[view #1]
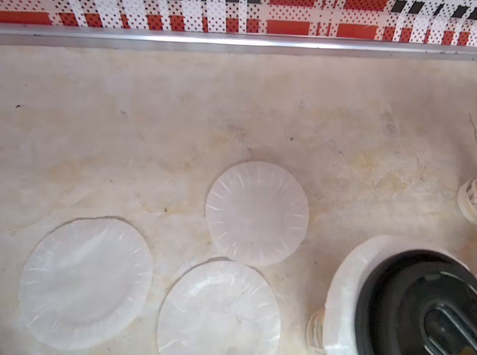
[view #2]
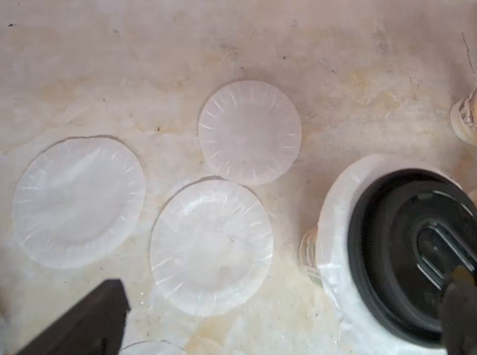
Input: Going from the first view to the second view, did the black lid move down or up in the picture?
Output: up
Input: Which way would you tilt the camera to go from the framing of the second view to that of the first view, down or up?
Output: up
